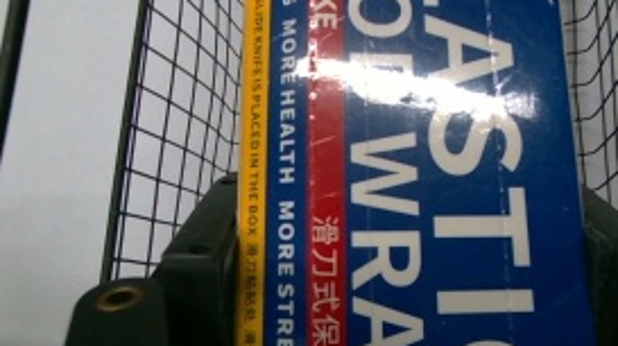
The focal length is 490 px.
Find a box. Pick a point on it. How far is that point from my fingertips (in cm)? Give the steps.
Where the fingertips would meet: pixel (388, 195), depth ≈ 11.2 cm
Box: pixel (415, 326), depth ≈ 6.1 cm
Ahead = object depth - fingertip depth = 6.1 - 11.2 = -5.1 cm
Right of the fingertips ≈ -0.1 cm
Down from the fingertips ≈ 1.3 cm
Total distance = √(ahead² + right² + down²) = √((-5.1)² + (-0.1)² + 1.3²) = 5.3 cm
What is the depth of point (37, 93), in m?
0.261
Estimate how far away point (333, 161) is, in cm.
6.5
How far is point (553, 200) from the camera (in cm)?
6.5
